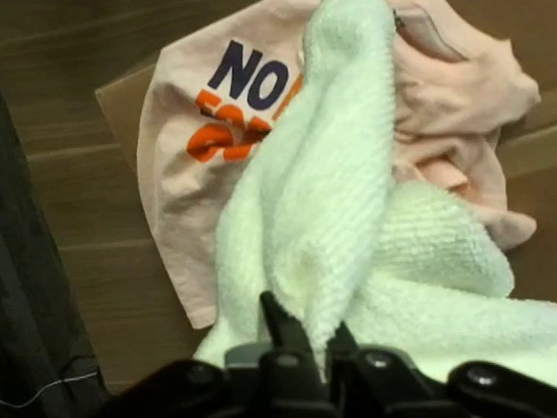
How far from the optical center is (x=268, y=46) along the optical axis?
1.700 feet

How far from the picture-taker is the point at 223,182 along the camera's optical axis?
0.58 m

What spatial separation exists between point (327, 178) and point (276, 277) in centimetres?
2.8

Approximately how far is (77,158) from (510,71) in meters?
0.64

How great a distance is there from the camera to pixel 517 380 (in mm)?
125

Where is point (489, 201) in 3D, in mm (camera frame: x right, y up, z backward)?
(180, 5, -578)

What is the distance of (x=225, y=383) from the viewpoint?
118mm

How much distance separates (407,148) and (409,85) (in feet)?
0.18

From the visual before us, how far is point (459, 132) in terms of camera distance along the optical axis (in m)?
0.54

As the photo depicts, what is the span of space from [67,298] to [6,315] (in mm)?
279

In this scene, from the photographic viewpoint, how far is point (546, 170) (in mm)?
576

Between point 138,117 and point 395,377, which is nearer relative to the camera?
point 395,377

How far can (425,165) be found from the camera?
56.5cm

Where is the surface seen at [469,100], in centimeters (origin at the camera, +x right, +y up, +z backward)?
(14.7, 8.4, -52.8)

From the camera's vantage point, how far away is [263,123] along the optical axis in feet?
1.71

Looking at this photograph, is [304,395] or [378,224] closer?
[304,395]

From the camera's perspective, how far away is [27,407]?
2.32m

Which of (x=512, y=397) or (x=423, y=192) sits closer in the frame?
(x=512, y=397)

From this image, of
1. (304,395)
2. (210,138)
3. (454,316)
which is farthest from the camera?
(210,138)

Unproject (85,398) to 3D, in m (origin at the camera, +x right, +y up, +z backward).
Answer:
(-0.718, -0.712, -2.239)

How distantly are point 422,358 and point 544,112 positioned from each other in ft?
1.51

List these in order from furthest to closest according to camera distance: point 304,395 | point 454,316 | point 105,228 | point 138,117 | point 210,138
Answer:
point 105,228
point 138,117
point 210,138
point 454,316
point 304,395

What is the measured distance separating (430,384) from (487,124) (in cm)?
43.7
